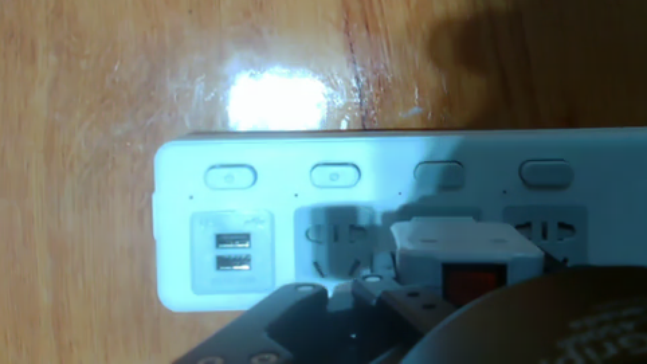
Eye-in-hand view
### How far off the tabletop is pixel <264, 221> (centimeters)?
Its height is 3.1 cm.

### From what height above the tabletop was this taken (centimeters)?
It's 27.4 cm up.

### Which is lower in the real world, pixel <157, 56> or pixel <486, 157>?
Pixel <157, 56> is lower.

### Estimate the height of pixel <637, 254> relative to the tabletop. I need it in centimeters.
Its height is 3.2 cm.

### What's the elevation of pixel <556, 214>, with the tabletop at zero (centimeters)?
Its height is 3.2 cm.

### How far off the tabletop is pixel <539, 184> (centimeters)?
It's 3.3 cm up.

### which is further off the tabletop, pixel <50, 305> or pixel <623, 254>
It's pixel <623, 254>.

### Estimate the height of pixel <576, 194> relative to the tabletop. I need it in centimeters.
It's 3.2 cm up.

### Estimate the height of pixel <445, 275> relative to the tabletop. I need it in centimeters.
Its height is 10.7 cm.

